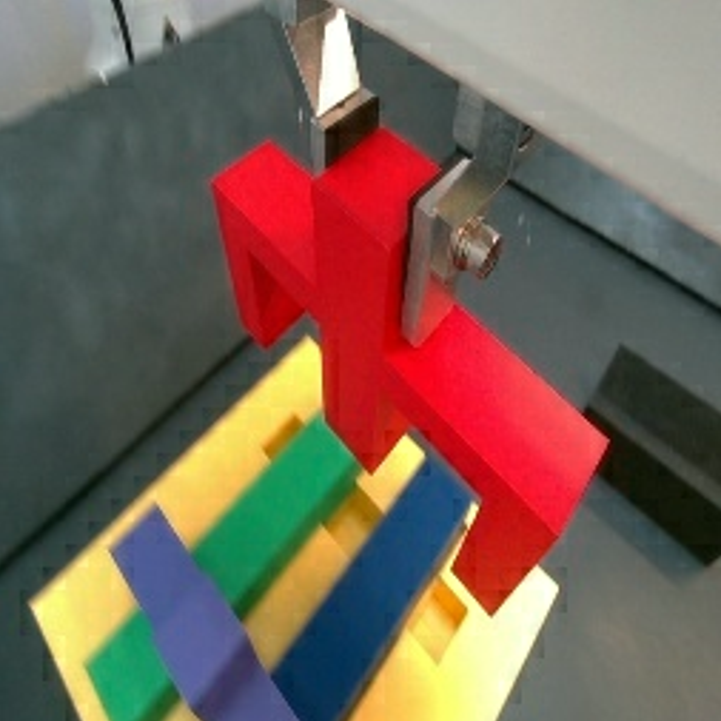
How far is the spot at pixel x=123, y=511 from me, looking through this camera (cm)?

35.2 cm

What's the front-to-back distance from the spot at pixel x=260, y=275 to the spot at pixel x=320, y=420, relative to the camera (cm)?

10.7 cm

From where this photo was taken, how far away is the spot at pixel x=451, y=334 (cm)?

14.5 cm

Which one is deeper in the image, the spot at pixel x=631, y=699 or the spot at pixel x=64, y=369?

the spot at pixel x=64, y=369

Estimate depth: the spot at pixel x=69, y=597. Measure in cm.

26.6 cm

